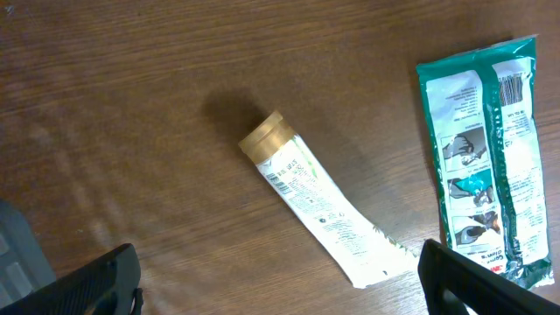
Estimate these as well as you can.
[request] What is the lateral distance, with direction, from the gripper tips to the gold cap in mm?
[reply] 6 mm to the left or so.
[request] How do I reposition the tool tip sideways and up or down so it's aimed at the barcode near 512,81 in mm?
[reply] Go 254 mm to the right and 12 mm up.
[request] Teleop check: in the wrist view, should I jog up or down to line up with the small crinkly green packet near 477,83, and how far in mm?
[reply] Shift 12 mm up to line up.
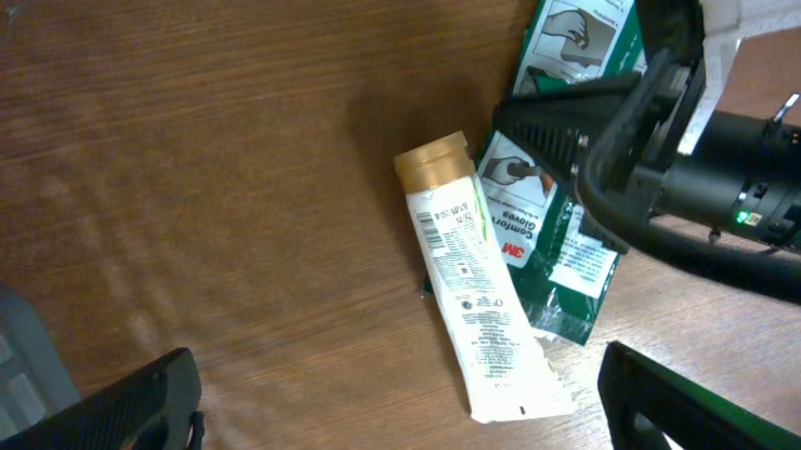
[request] What is the lateral distance, with direction, from the gripper tips to the small crinkly green packet near 582,44 in mm?
[reply] 126 mm to the right or so.
[request] Teleop check: in the wrist view, should I jog up or down to line up with the small crinkly green packet near 582,44, and how far in mm?
[reply] Shift 62 mm up to line up.
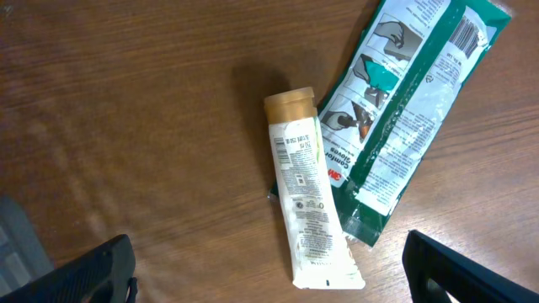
[request] What is the lateral distance, with direction, from the gripper tips to the small crinkly green packet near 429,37 in mm?
[reply] 170 mm to the right or so.
[request] Teleop check: in the wrist view, should I jog up or down to line up with the barcode near 465,37, and how far in mm?
[reply] Shift 55 mm up to line up.
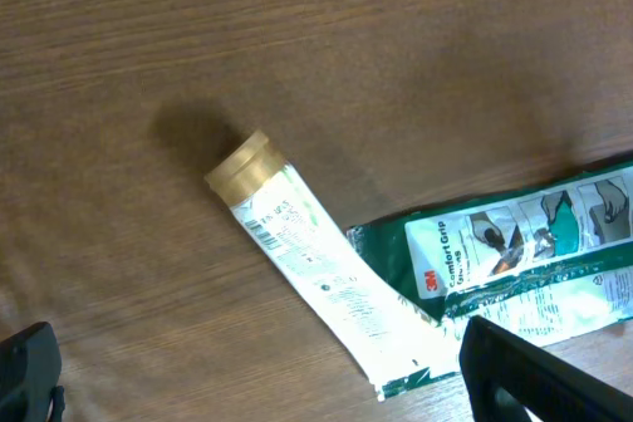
[request] What is the lateral distance, with direction, from the gripper tips to the barcode near 268,241 in mm?
[reply] 4 mm to the right or so.
